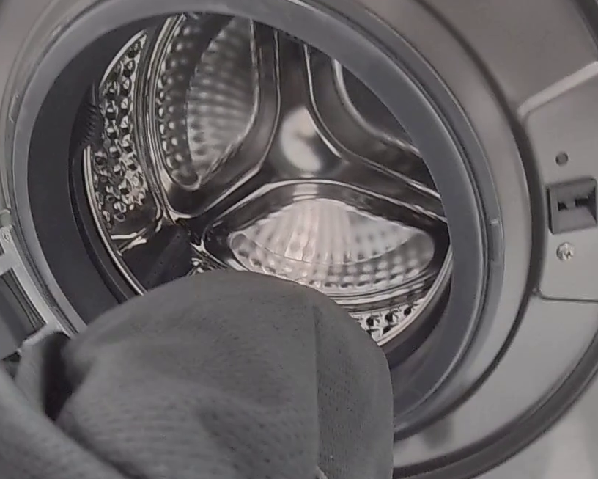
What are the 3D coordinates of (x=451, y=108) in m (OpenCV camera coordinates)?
(0.061, -0.051, 0.143)

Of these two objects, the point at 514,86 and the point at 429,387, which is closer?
the point at 514,86

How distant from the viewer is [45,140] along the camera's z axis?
219 mm

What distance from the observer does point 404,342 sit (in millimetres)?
271

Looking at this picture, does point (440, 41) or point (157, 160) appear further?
point (157, 160)

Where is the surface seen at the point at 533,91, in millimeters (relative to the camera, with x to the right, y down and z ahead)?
(94, -56, 134)

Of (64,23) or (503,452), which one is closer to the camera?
(64,23)

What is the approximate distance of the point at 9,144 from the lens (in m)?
0.21

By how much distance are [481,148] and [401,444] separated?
0.20m

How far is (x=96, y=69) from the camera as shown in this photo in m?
0.21

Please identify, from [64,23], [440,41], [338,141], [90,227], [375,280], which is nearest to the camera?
[440,41]

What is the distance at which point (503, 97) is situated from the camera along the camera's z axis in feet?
0.46

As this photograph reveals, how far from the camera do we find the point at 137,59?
45.6 centimetres

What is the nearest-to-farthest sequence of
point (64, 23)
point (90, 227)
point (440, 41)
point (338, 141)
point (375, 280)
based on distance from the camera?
point (440, 41) < point (64, 23) < point (90, 227) < point (338, 141) < point (375, 280)

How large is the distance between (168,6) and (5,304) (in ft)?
0.89

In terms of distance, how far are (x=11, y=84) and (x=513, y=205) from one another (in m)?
0.29

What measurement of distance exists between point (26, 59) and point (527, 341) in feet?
1.07

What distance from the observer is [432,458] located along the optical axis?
0.24 m

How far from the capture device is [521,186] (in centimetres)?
15.2

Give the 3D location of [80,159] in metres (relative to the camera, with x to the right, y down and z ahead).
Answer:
(-0.183, -0.068, 0.283)

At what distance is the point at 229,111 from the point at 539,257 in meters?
0.41

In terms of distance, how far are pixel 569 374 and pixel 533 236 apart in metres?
0.09

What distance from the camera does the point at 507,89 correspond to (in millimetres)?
137
